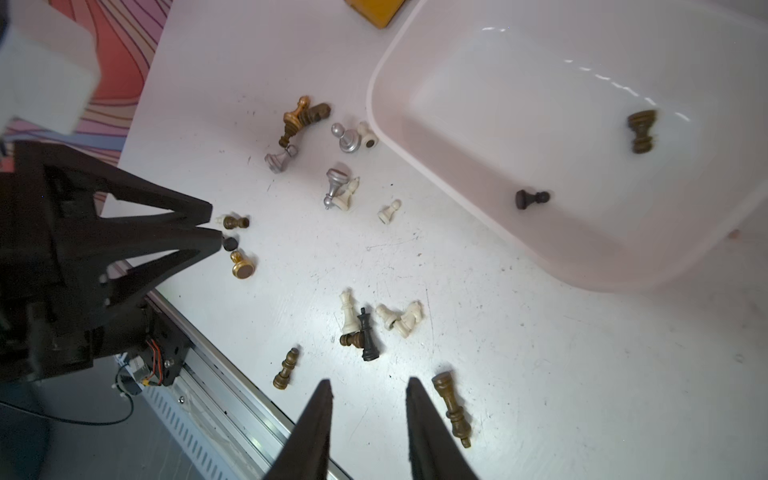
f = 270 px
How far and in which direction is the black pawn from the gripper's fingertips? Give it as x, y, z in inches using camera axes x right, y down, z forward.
5.5, -3.3, 5.4
